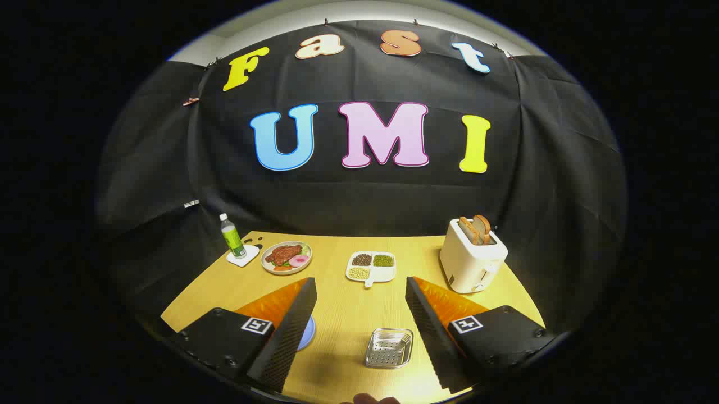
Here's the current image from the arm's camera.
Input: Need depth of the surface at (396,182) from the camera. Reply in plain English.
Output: 28.5 in, roughly.
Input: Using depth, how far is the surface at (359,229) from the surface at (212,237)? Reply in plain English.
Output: approx 36.5 in
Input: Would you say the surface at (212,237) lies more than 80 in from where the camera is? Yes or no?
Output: no
